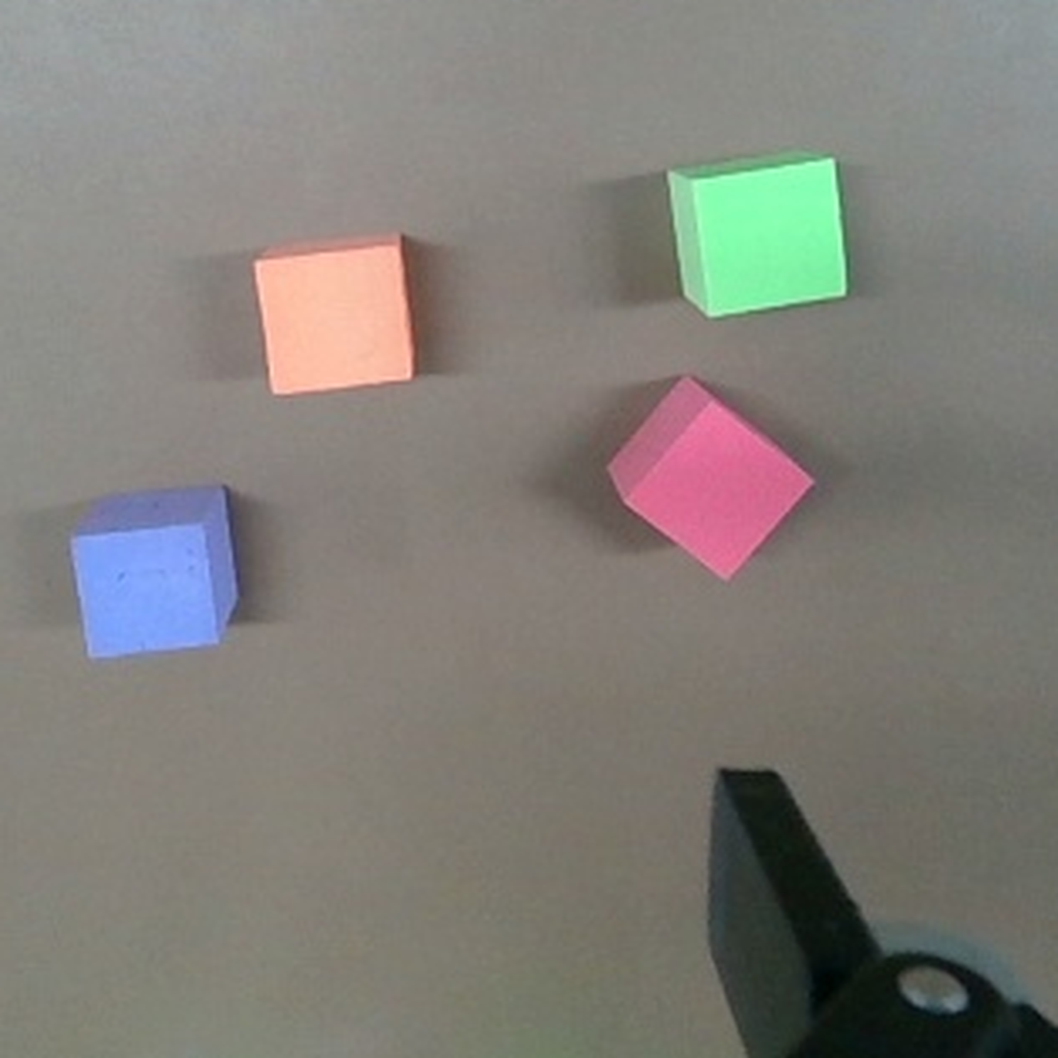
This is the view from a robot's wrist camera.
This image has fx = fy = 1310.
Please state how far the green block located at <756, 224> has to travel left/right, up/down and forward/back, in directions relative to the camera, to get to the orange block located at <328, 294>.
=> 182 mm left, then 30 mm down, then 14 mm forward
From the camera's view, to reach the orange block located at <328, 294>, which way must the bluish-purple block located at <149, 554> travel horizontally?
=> right
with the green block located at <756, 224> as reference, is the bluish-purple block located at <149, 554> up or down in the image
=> down
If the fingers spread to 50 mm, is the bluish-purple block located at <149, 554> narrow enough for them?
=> no
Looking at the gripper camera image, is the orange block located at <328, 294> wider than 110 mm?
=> no
